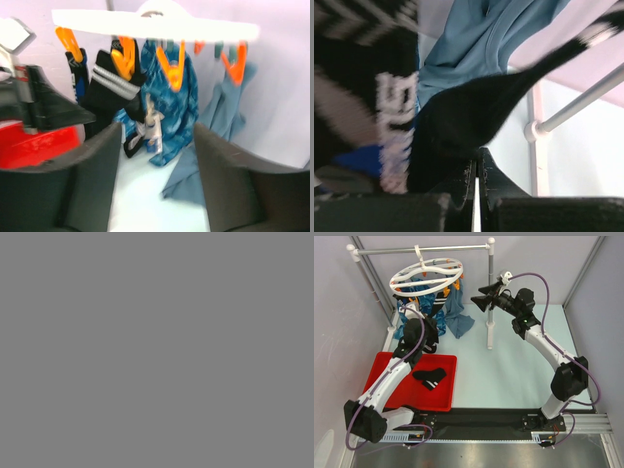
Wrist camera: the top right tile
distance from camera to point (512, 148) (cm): 51
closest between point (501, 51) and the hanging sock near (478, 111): hanging sock near (478, 111)
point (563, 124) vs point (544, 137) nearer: point (544, 137)
